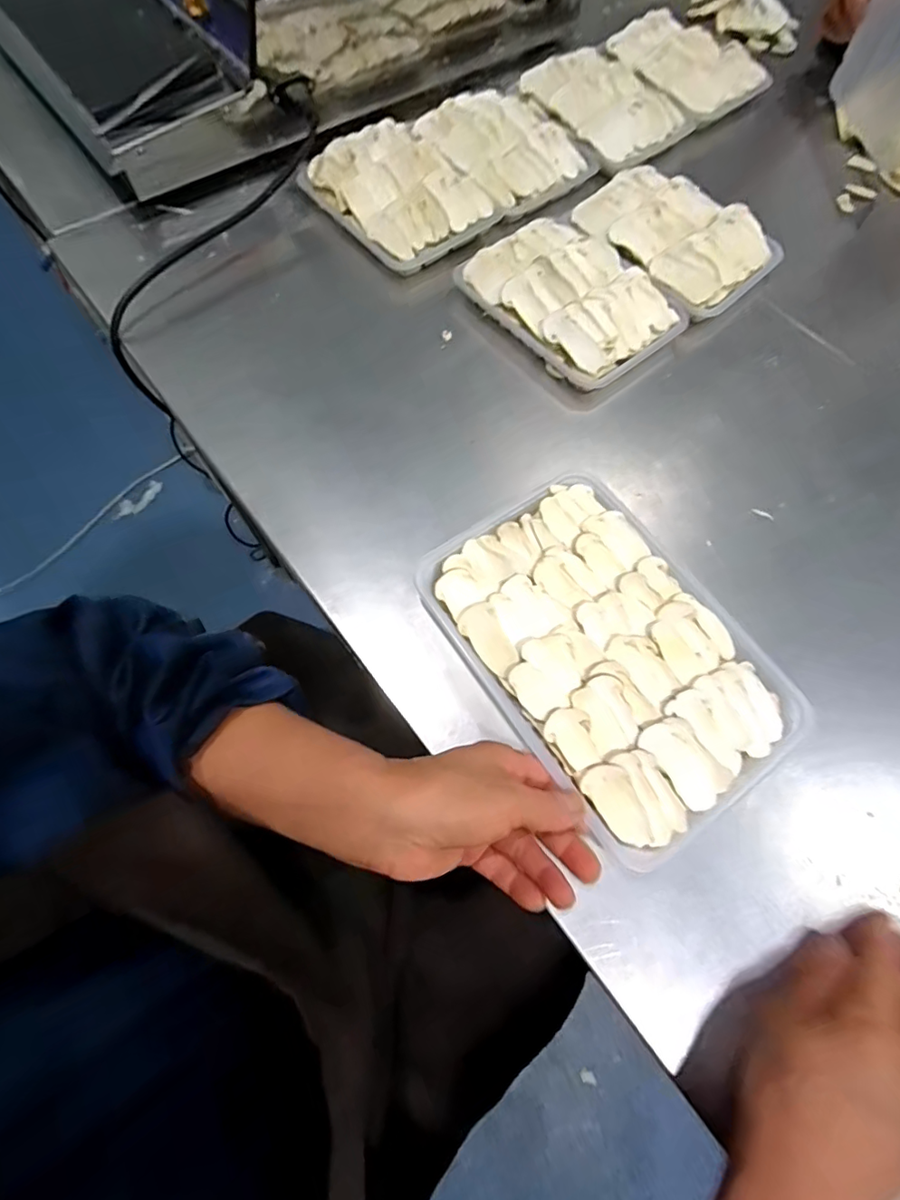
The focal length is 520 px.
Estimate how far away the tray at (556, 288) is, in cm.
46.6
